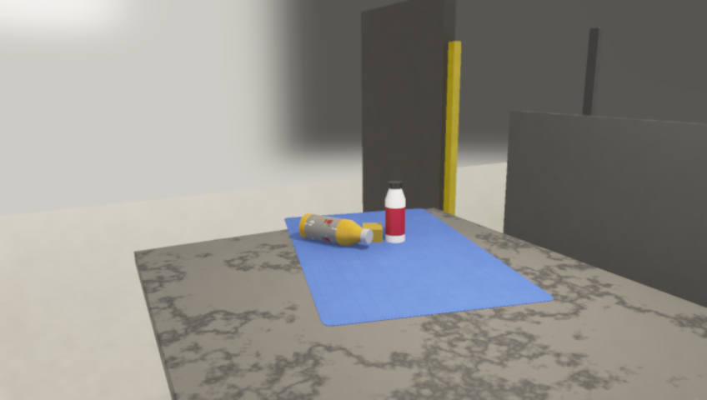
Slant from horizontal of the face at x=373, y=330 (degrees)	0
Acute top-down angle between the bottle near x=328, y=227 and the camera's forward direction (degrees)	58
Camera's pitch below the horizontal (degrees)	13
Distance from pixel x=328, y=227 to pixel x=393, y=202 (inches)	5.8
